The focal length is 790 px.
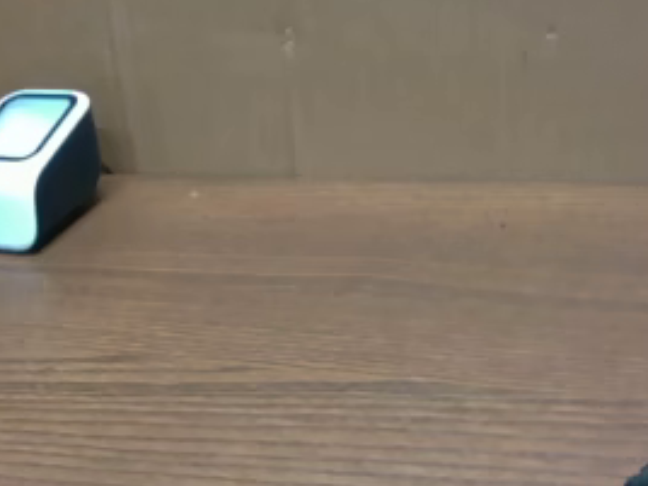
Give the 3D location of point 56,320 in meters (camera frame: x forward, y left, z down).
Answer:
(0.479, 0.167, 0.048)

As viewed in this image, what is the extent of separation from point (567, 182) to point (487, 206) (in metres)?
0.074

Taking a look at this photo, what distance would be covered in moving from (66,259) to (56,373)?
0.141 metres

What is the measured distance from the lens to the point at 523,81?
0.583m

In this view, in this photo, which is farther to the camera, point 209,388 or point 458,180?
point 458,180

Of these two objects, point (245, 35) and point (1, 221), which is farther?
point (245, 35)

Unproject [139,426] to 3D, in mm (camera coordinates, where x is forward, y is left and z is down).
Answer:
(388, 93, 92)

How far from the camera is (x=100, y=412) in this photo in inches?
15.71

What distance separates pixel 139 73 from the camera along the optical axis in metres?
0.643

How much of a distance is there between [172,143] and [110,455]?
0.351 meters

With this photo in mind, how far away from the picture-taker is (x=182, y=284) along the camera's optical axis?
1.676 feet

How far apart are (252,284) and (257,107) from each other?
18.8 centimetres

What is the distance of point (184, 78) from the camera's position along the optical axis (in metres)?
0.636

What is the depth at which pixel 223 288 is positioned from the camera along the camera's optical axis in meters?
0.502

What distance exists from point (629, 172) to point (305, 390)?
0.328 meters

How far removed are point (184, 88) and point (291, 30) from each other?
4.12 inches

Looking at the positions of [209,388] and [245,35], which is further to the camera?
[245,35]

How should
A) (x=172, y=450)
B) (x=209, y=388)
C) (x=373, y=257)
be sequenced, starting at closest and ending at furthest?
(x=172, y=450) → (x=209, y=388) → (x=373, y=257)

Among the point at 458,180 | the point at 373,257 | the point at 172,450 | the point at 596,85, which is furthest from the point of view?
the point at 458,180

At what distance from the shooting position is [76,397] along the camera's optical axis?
0.410m

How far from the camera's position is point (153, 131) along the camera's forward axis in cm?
66.6

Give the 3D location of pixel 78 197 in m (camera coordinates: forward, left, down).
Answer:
(0.608, 0.196, -0.037)

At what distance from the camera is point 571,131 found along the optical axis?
1.946 ft
